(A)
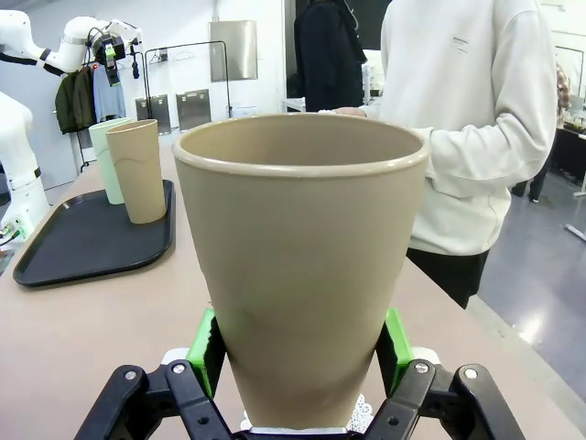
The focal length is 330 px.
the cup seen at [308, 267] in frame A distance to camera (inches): 3.1
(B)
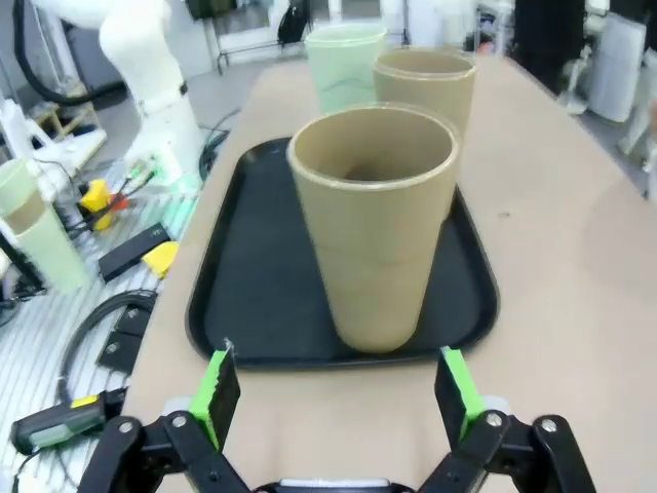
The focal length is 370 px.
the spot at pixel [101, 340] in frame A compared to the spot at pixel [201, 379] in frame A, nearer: spot at pixel [201, 379] in frame A
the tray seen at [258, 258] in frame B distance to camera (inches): 14.1
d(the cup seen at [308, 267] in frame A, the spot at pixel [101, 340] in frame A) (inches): 11.9
